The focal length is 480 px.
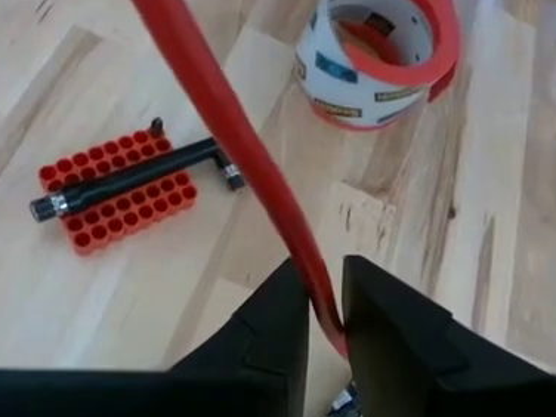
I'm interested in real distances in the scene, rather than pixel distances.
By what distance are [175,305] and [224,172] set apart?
74mm

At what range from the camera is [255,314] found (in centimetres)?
7.5

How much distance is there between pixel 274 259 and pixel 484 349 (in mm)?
198

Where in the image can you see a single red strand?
(315, 296)

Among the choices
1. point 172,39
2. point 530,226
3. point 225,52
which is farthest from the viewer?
point 530,226

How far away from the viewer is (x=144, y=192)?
23.4cm

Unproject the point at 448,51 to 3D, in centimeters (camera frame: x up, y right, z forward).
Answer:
(9.0, 9.7, 27.2)

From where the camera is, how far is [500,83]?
1.189ft

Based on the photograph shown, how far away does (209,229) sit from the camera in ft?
0.831

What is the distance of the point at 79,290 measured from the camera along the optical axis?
0.736 ft

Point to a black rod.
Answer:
[120, 184]

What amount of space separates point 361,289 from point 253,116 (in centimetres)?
21.5

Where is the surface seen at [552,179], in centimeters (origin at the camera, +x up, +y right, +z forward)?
(2.1, 19.7, 34.5)

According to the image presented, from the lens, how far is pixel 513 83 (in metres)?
0.367

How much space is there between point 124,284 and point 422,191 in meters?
0.188

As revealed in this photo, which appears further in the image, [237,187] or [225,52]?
[225,52]

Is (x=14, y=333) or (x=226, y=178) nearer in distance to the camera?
(x=14, y=333)

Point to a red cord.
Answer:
(182, 53)

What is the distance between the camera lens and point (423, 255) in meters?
0.289

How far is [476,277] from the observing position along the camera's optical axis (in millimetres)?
295
